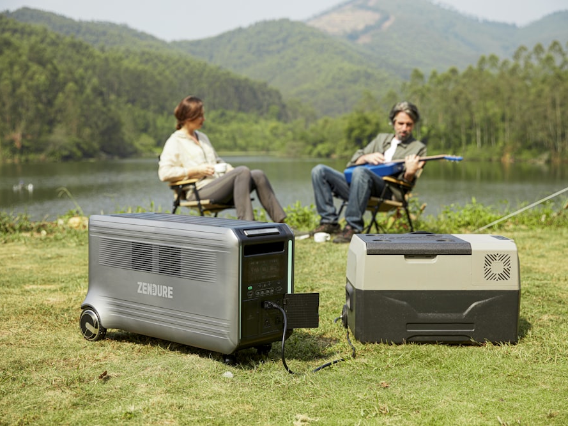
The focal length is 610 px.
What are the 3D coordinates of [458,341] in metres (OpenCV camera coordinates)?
(0.71, 0.52, 2.48)

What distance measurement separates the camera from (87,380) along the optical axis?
202 centimetres

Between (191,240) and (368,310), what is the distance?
0.79 m

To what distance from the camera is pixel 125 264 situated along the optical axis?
2413mm

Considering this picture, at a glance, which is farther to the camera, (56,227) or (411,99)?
(411,99)

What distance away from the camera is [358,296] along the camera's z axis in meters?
2.48

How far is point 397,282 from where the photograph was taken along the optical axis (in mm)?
2451

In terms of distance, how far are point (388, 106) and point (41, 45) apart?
146 ft

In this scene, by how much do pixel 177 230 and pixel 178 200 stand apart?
272cm

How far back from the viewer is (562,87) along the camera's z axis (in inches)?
1980

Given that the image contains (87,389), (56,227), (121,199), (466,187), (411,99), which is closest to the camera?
(87,389)

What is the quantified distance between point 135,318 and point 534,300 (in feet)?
6.72

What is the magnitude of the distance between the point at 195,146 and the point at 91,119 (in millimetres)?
66116

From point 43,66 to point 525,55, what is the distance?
5483 cm

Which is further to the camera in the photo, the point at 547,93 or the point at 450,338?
the point at 547,93

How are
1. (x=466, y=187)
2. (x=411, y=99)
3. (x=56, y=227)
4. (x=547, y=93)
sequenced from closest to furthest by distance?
(x=56, y=227) → (x=466, y=187) → (x=547, y=93) → (x=411, y=99)

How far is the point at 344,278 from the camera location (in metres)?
3.72

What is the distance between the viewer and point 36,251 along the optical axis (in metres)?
4.82

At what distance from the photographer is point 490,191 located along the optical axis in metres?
19.2

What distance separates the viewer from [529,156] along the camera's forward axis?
5114cm

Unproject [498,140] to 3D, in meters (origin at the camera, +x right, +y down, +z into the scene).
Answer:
(19.92, -6.72, 56.59)

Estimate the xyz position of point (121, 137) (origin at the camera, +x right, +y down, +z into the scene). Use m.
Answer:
(-17.88, -8.28, 67.55)

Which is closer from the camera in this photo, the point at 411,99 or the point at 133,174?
the point at 133,174
